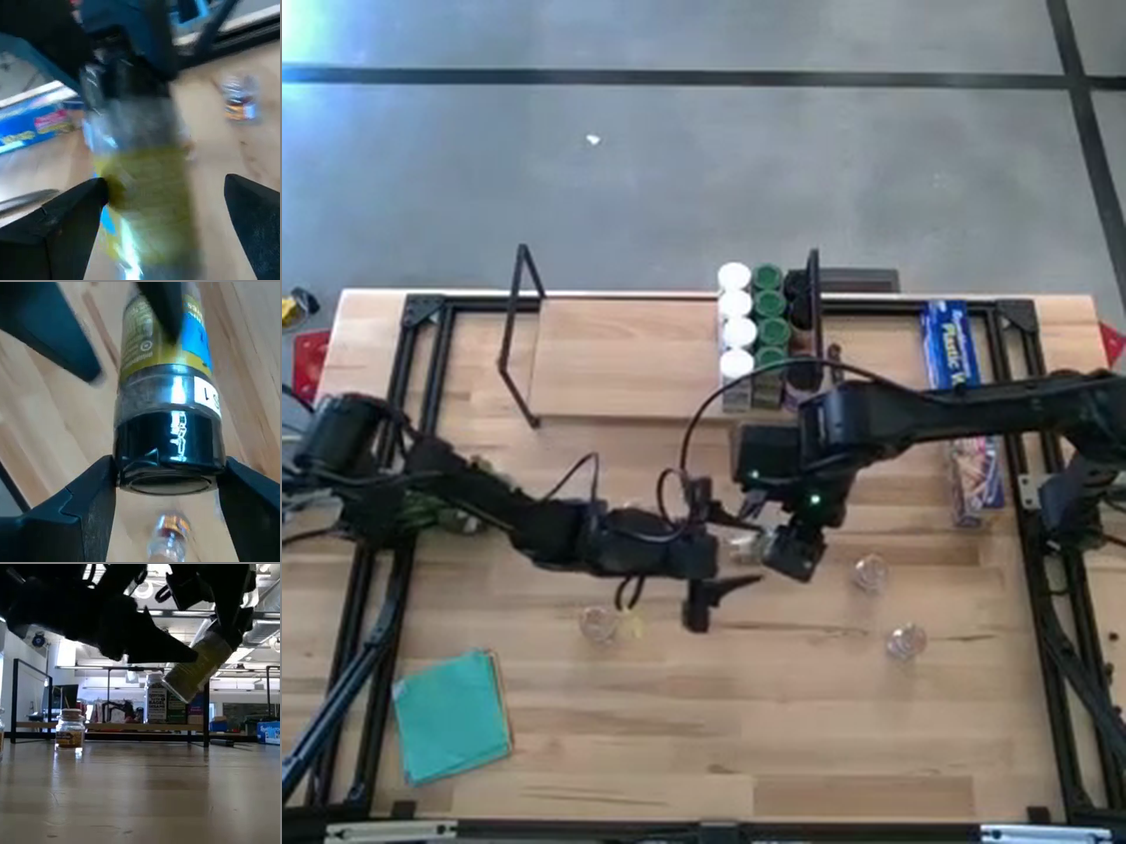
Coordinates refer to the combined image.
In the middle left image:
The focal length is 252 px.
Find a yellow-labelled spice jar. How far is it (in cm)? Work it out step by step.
Position in the image: (166, 383)
Opposite edges: (117, 398), (216, 388)
Apparent size = √((216 - 117)² + (398 - 388)²) = 100 px
True size ≈ 4.0 cm
Depth = focal length · true size / apparent size = 252 · 4.0 / 100 = 10.1 cm
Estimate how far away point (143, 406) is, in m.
0.091
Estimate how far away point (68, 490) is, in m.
0.072
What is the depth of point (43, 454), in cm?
33.1
